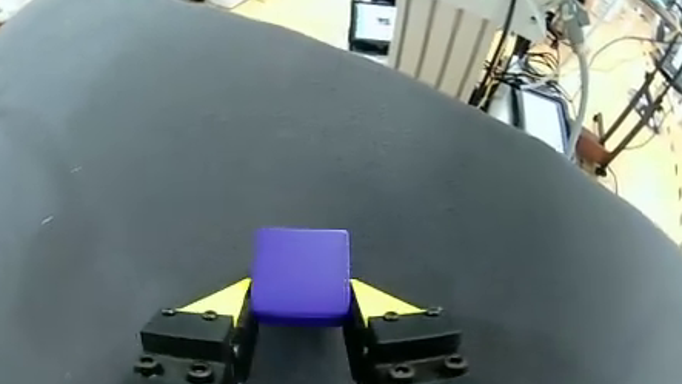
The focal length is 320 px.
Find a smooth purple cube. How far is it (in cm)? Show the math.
Location: (300, 275)
Edge pixels: (251, 277), (350, 277)
Size in the image = 350 - 251 = 99 px
Real size ≈ 3.0 cm
Distance from the camera = focal length · real size / size in the image = 320 · 3.0 / 99 = 9.7 cm
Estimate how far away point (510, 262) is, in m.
0.126
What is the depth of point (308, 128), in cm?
17.6
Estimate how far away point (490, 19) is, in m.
0.346
